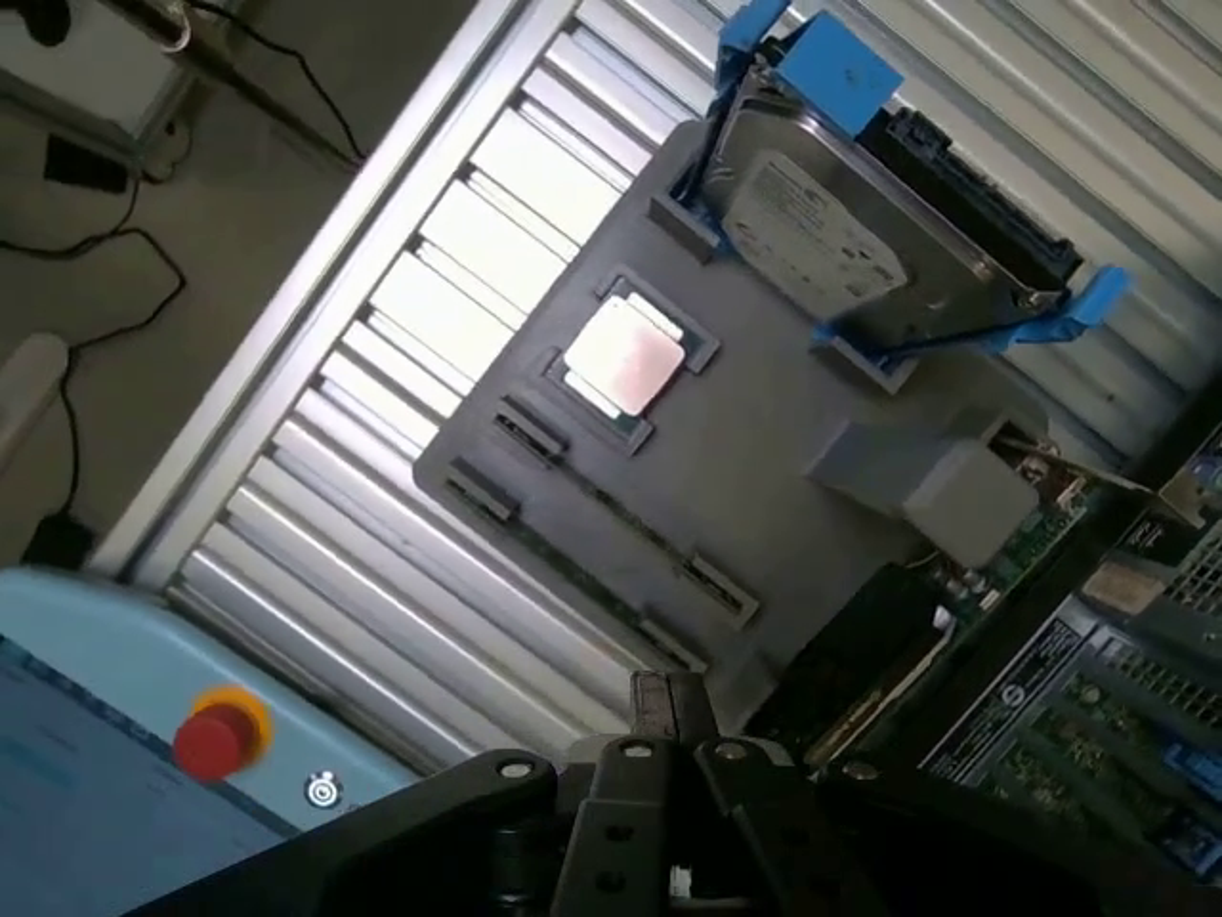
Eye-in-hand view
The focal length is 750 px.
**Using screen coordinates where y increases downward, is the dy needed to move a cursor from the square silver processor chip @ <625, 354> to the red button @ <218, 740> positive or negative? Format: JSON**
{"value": "positive"}

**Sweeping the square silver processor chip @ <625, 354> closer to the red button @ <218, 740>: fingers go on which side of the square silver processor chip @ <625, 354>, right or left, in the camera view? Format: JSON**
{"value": "right"}

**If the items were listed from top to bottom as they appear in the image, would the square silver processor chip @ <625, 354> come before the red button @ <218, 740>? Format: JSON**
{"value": "yes"}

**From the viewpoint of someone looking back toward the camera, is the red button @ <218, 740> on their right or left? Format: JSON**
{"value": "right"}

